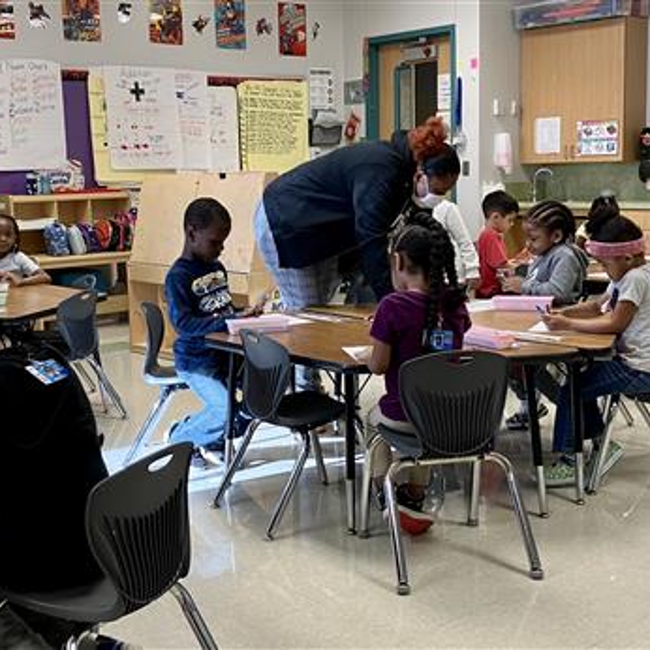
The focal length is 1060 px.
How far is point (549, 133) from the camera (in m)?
9.734
